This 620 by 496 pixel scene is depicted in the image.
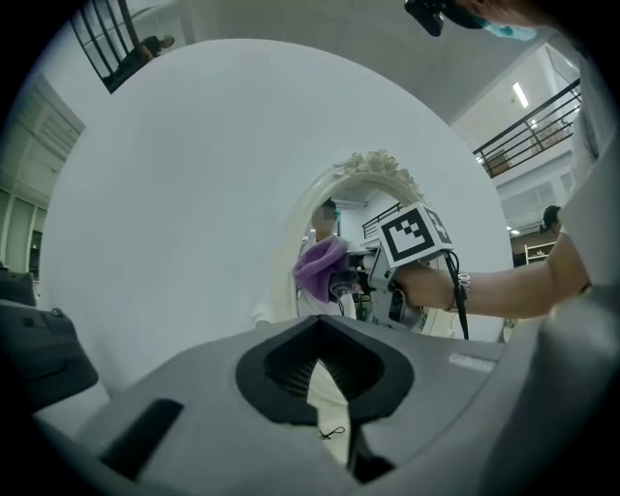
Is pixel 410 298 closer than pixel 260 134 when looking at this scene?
Yes

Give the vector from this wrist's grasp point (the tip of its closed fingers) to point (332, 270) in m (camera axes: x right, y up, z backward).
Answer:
(0.025, 0.010, -0.144)

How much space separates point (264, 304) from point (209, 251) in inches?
6.20

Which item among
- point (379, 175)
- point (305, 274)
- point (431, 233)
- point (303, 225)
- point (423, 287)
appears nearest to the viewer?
point (431, 233)

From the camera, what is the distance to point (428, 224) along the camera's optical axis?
0.14 meters

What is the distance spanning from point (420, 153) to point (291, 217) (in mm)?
613

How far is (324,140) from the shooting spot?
1.207 feet

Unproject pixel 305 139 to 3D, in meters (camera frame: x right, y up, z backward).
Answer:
(-0.024, 0.297, -0.358)

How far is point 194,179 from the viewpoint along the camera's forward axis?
0.922 ft

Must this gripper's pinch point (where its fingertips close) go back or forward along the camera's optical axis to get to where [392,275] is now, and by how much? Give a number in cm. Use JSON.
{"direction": "forward", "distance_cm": 5.4}

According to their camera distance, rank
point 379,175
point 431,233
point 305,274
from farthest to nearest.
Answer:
point 379,175 > point 305,274 > point 431,233

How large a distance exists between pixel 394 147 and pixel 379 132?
83mm

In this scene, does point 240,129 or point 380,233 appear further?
point 240,129

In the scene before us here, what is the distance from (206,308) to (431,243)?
381mm

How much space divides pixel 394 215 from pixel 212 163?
1.361ft

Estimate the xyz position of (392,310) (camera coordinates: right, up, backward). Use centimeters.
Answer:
(11.0, -9.1, -18.2)

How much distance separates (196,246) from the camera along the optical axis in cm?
26.0

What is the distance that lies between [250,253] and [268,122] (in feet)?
1.28

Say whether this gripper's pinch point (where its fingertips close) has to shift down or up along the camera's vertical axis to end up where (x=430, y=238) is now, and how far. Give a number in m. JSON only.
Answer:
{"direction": "up", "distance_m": 0.061}

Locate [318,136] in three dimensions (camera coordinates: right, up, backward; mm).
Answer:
(12, 321, -369)

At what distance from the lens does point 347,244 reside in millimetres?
251

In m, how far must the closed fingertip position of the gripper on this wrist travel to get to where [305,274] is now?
0.14

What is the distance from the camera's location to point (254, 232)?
11.40 inches

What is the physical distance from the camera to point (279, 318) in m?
0.26

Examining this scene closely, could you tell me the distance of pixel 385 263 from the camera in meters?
0.18

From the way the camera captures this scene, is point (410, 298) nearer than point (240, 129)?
Yes

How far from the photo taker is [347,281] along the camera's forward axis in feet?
0.85
